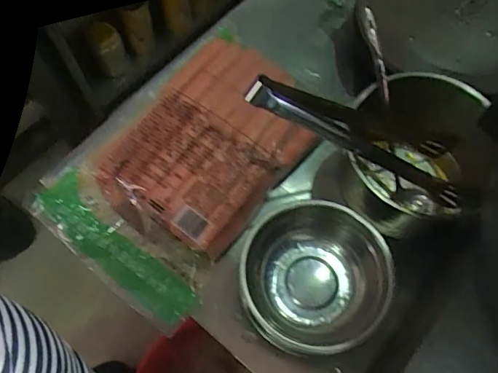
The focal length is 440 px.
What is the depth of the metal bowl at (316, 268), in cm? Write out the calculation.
Endpoints: (239, 277), (394, 277)
True size ≈ 17.5 cm
Apparent size = 394 - 239 = 155 px
Depth = focal length * true size / apparent size = 440 * 17.5 / 155 = 49.7 cm
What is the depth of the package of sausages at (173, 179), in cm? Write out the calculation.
Endpoints: (287, 72), (93, 271)
True size ≈ 36.5 cm
Apparent size = sqrt((287 - 93)^2 + (271 - 72)^2) = 278 px
Depth = focal length * true size / apparent size = 440 * 36.5 / 278 = 57.8 cm
